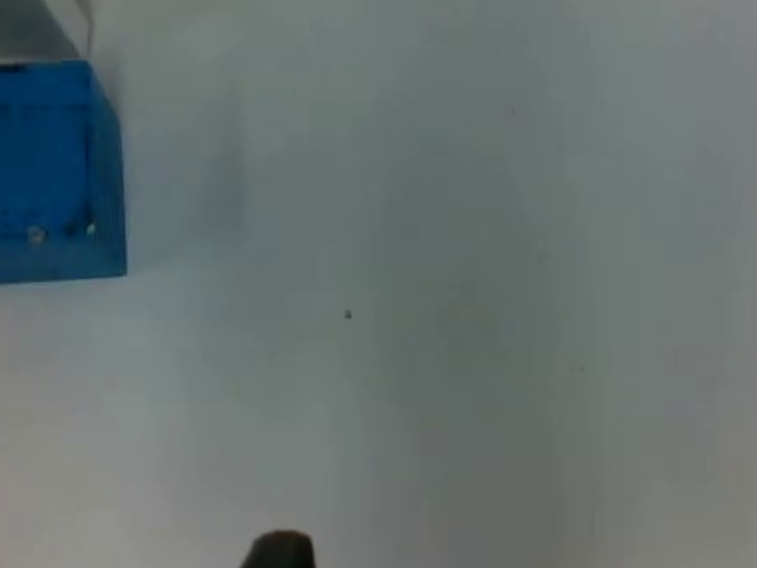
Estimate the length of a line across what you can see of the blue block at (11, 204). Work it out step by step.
Physical size ≈ 6.3 cm
Edges: (5, 67), (15, 281)
Apparent size = √((15 − 5)² + (281 − 67)²) = 214 px
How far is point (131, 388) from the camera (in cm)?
31.9
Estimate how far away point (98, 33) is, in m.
0.339
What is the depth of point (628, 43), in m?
0.348
